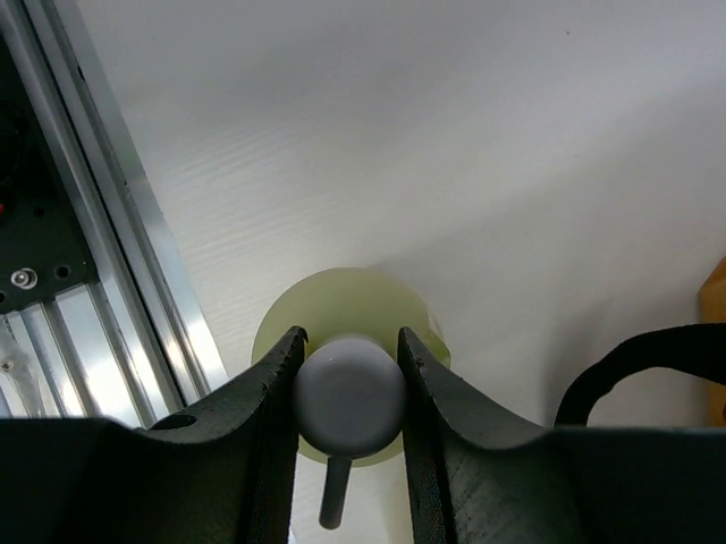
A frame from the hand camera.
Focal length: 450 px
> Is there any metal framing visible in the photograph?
Yes, there is.
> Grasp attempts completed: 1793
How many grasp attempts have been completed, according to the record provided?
A total of 1793 grasp attempts have been completed.
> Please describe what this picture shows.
A dark two-fingered gripper is positioned around a rounded grey object with a dark stem, above a pale yellow-green round item on a light surface, with metal framing to the left and a black curved item and something orange to the right.
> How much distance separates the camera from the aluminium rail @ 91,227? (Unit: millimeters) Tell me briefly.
The aluminium rail @ 91,227 sits about 280 mm away.
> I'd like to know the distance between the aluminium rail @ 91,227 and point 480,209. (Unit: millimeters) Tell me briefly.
Roughly 251 mm.
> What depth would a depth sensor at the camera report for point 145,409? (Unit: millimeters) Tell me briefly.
Approximately 277 mm.
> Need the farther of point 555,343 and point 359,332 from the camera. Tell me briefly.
Point 555,343, by depth.
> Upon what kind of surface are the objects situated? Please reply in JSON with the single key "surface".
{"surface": "a plain, pale, smooth surface"}
